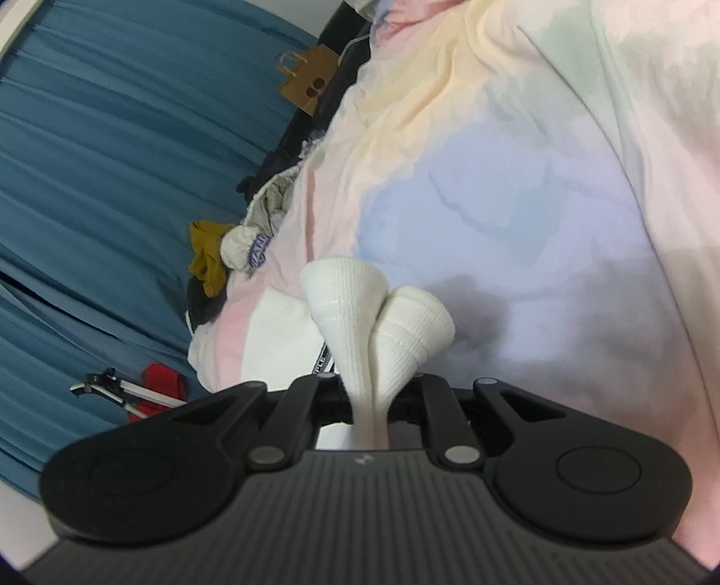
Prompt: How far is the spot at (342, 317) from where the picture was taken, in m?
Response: 0.099 metres.

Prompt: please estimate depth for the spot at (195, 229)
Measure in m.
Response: 1.115 metres.

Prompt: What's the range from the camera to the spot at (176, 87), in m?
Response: 1.104 metres.

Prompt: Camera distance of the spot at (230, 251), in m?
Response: 0.913 metres.

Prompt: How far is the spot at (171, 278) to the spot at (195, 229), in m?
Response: 0.327 metres.

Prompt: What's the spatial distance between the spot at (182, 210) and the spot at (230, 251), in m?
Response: 0.571 metres.

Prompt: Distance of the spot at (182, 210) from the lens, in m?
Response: 1.258 metres.

